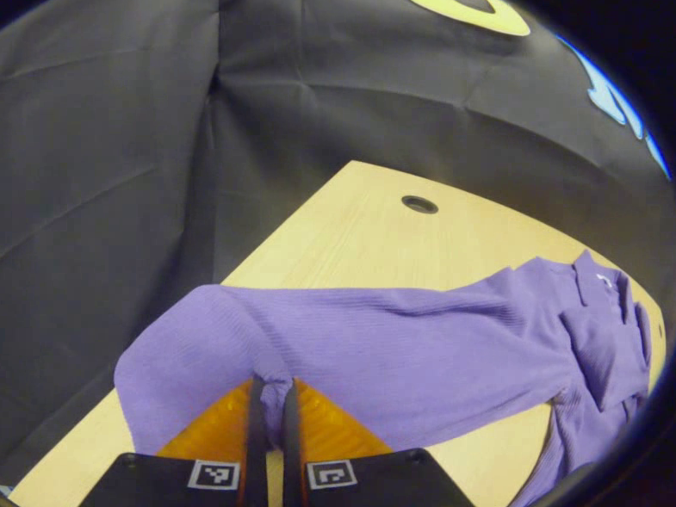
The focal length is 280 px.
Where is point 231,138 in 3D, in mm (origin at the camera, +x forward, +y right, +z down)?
(539, -223, -303)

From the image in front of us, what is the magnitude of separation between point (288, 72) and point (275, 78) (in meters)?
0.03

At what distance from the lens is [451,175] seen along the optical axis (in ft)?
1.62

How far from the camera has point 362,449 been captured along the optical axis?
0.253ft

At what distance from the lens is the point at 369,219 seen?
0.33m

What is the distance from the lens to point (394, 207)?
0.37 meters

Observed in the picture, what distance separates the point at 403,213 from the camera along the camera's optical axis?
0.36 metres

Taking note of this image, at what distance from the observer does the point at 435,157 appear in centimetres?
48.7

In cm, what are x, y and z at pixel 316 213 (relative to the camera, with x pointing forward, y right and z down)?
(32.0, -2.4, -5.3)

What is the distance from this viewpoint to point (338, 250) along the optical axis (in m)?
0.27

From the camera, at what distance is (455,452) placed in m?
0.11

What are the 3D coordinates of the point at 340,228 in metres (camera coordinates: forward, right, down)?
(0.303, 0.003, -0.031)

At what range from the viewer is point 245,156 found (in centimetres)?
55.9
